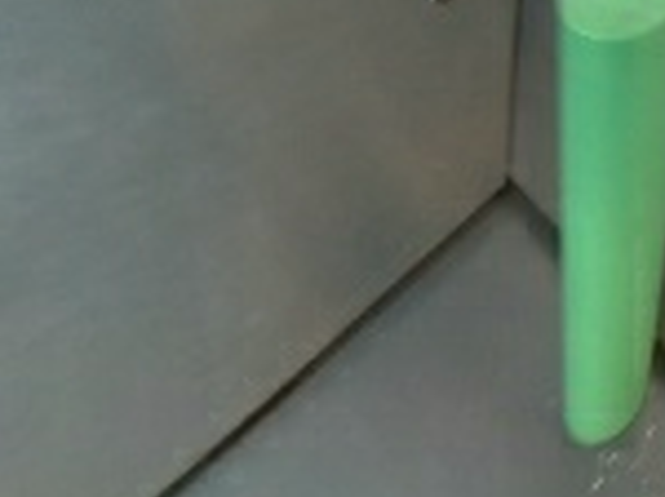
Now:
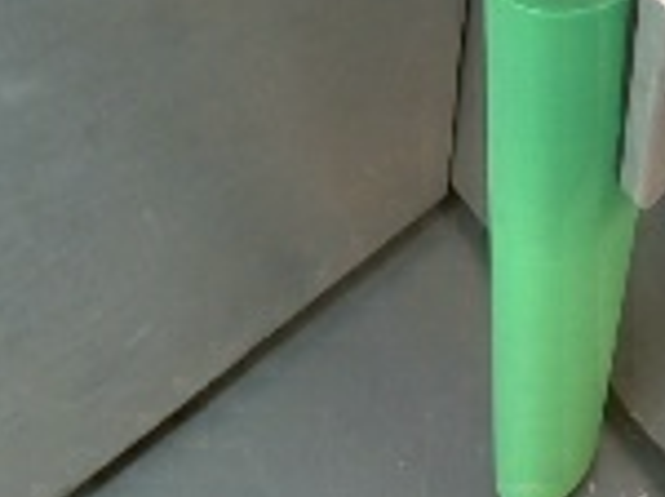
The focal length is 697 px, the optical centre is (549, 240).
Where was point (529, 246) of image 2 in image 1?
[610, 220]
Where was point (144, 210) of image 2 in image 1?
[254, 211]
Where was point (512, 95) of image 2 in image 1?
[601, 98]
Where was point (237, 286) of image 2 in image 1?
[332, 273]
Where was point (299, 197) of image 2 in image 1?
[381, 192]
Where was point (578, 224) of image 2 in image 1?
[651, 200]
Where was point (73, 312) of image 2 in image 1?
[200, 301]
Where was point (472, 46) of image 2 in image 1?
[525, 49]
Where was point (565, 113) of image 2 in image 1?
[644, 111]
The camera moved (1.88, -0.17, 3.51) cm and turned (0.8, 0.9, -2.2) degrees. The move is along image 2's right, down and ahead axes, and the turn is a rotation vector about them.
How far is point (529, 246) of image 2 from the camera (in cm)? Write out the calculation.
Match in image 1: (610, 220)
Lens distortion: small
With the camera's turn undone = (610, 220) rotated by (-0.8, -0.9, 2.2) degrees = (600, 232)
Shift in x = 600 - 529 = 71 px
Pixels from centre = 600 - 549 = 51 px
Depth = (focal length · move right - pixels from centre · move ahead) / shift = (697 · 1.88 - 51 · 3.51) / 71 = (1310.36 - 179.01) / 71 = 1131.35 / 71 = 15.9 cm
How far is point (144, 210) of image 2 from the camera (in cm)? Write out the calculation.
Match in image 1: (254, 211)
Lens distortion: small, but non-square pixels can throw off triangulation
Depth by eye ≈ 23.7 cm
